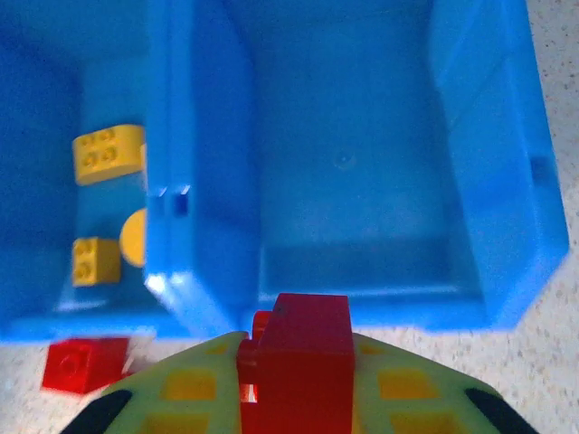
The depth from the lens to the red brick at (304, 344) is 7.0 cm.
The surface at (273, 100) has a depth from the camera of 26.7 cm.
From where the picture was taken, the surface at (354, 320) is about 18.7 cm away.
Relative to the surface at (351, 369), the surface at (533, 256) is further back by 6.0 cm.
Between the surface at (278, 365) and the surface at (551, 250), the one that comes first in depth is the surface at (278, 365).
